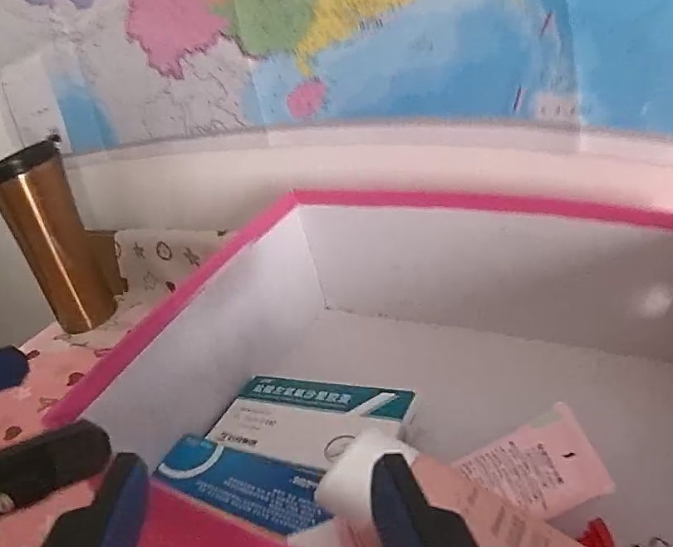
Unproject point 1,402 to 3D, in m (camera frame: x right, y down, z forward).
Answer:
(-0.300, 0.111, 0.378)

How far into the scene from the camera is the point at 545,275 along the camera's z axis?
30.9cm

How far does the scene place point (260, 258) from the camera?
0.34 meters

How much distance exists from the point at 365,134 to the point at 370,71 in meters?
0.05

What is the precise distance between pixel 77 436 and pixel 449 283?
0.890 feet

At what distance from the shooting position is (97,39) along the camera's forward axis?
1.463ft

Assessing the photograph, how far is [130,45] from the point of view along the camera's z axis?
0.43 metres

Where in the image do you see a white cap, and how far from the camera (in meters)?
(354,471), 0.167 meters

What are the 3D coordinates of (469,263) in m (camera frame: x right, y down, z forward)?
(0.088, -0.008, 0.333)

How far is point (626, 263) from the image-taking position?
27.5 cm

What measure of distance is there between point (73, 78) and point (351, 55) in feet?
1.14

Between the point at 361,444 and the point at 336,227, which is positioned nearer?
the point at 361,444

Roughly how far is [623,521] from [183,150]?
0.46 metres

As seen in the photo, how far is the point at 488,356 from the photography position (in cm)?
33.4

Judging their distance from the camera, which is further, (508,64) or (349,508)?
(508,64)

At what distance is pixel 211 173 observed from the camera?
1.522ft

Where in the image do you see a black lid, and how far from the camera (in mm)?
[20,163], 395 mm

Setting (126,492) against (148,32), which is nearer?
(126,492)

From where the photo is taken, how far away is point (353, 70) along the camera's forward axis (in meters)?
0.34
